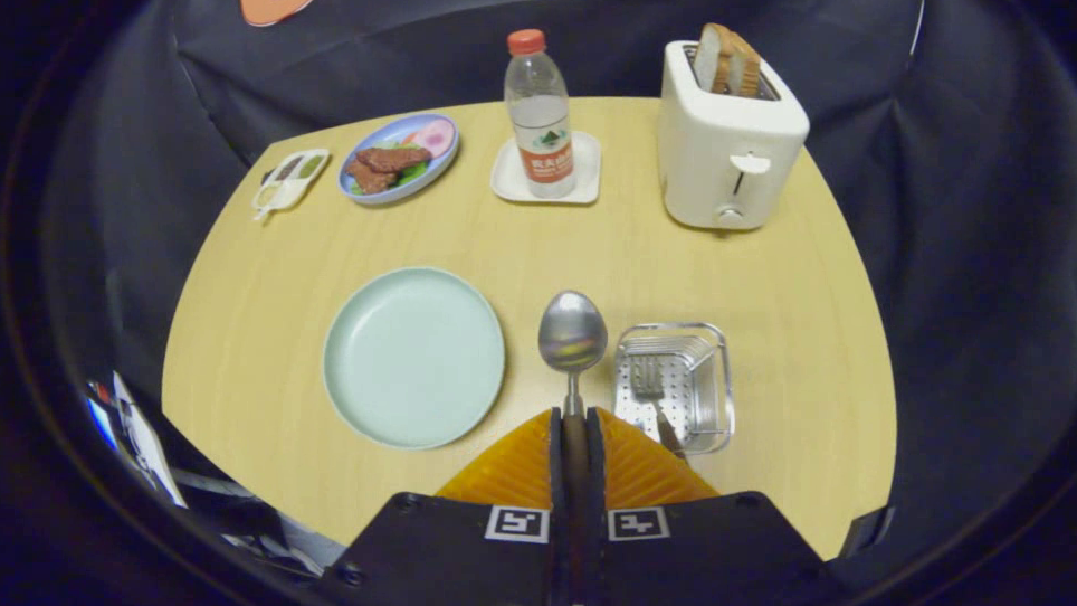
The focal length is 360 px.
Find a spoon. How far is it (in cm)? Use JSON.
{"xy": [571, 325], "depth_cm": 16.5}
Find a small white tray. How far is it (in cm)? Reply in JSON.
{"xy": [506, 178], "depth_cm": 46.4}
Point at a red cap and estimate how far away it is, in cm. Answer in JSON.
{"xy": [526, 40], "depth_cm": 24.7}
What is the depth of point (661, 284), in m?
0.360
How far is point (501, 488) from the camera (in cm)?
7.9
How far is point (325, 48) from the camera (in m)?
0.506
